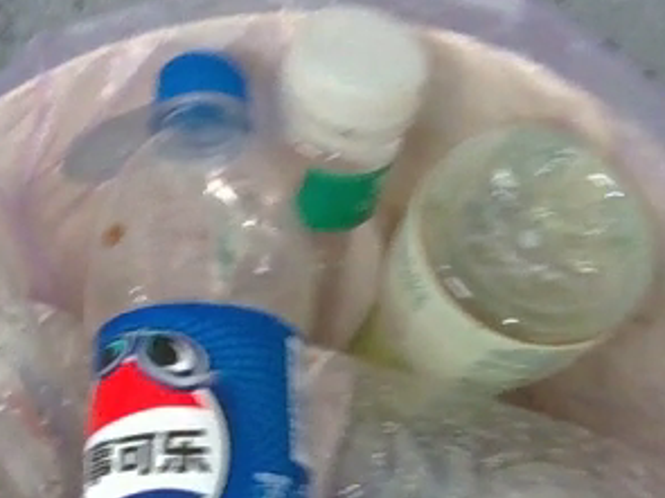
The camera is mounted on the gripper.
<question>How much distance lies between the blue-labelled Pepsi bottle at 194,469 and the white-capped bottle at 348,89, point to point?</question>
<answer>Approx. 0.116 metres</answer>
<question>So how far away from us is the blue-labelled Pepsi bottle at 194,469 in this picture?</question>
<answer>Approx. 0.189 metres</answer>
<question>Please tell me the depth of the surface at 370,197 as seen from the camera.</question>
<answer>Approx. 0.279 metres</answer>
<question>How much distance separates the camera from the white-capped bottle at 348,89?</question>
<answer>Approx. 0.250 metres</answer>
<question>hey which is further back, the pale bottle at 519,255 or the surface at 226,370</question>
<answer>The pale bottle at 519,255</answer>
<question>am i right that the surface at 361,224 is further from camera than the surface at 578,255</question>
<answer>Yes</answer>
